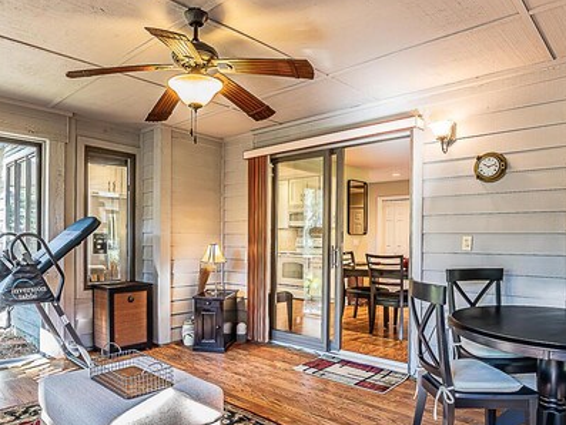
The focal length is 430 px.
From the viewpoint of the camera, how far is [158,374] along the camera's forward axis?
2366 mm

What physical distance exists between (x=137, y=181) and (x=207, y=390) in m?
3.60

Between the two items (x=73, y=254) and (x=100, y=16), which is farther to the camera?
(x=73, y=254)

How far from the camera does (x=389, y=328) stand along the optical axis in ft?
19.8

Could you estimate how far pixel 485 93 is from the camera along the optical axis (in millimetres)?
3781

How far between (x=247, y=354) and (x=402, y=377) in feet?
5.46

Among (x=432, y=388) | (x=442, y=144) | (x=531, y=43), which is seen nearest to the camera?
(x=432, y=388)

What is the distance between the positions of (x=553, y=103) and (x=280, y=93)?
219 cm

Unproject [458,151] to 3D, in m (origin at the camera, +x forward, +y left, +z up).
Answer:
(3.90, -1.50, 0.51)

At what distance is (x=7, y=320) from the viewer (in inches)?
186

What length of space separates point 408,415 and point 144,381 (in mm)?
1969

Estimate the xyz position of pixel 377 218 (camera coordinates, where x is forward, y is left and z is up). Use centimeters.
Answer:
(919, -194, -16)

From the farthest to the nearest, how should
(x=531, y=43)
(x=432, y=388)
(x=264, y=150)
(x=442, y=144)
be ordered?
(x=264, y=150), (x=442, y=144), (x=531, y=43), (x=432, y=388)

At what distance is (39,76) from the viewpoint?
355 cm

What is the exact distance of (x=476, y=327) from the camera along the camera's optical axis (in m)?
2.43

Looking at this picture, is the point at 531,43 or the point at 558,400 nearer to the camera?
the point at 558,400

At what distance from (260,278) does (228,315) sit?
63 centimetres

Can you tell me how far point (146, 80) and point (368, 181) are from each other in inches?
243

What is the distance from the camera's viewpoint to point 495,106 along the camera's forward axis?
373cm

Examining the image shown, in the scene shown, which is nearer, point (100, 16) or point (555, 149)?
point (100, 16)

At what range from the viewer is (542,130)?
11.5 ft

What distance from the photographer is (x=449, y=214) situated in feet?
12.8

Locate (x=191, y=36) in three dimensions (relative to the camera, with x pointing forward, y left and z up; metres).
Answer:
(2.83, 0.60, 1.14)
